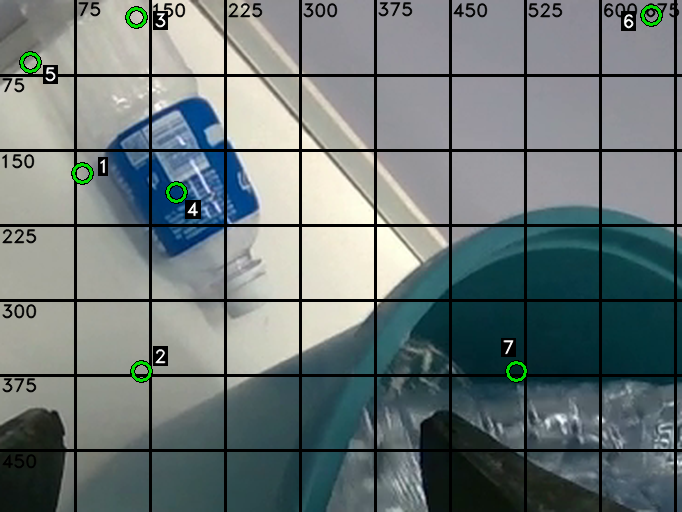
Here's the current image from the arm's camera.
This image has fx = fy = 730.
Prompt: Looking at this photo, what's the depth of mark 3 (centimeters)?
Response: 39.7 cm

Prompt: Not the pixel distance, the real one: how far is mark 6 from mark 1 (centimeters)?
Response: 31.1 cm

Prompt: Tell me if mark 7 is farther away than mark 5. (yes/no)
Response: no

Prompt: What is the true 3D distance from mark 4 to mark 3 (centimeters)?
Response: 10.1 cm

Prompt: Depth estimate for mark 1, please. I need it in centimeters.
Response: 39.7 cm

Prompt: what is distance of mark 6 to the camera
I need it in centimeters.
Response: 40.5 cm

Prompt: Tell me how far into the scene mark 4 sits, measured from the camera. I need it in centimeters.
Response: 37.4 cm

